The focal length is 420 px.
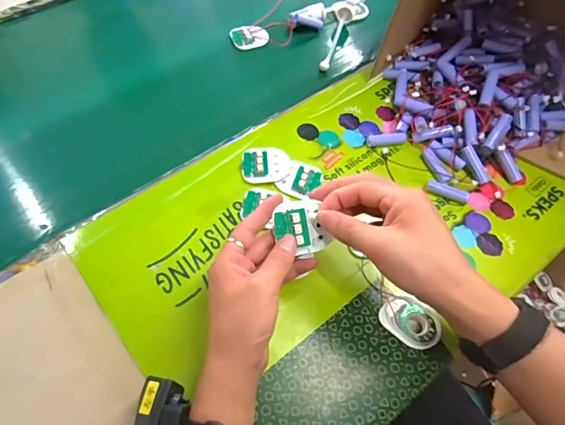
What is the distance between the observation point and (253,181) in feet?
1.622

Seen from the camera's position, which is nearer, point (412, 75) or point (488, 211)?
point (488, 211)

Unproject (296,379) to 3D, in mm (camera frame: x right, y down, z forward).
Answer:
(12, 156, 390)

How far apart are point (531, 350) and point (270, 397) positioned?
213mm

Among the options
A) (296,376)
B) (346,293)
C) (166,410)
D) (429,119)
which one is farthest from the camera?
(429,119)

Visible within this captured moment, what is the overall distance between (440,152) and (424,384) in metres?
0.287

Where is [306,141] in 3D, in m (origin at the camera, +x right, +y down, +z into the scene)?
(0.030, -0.092, 0.540)

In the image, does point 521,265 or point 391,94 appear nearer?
point 521,265

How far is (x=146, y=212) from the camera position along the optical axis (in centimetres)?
45.9

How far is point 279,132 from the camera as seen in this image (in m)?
0.538

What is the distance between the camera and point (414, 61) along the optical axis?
24.57 inches

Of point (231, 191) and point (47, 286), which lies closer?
point (47, 286)

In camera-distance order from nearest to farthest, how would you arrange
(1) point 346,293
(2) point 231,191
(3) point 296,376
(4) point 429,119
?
(3) point 296,376 → (1) point 346,293 → (2) point 231,191 → (4) point 429,119

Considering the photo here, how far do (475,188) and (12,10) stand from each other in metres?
0.738

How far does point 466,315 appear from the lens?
0.324 meters

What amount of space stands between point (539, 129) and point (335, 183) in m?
0.339

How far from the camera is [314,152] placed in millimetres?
534

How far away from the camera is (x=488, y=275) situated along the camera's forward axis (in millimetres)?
473

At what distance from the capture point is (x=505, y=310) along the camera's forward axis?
32.5cm

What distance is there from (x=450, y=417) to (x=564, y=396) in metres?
0.285

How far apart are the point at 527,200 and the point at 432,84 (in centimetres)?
19.6

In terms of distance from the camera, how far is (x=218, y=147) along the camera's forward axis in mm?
536

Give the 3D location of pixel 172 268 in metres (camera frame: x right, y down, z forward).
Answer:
(-0.117, 0.059, 0.430)
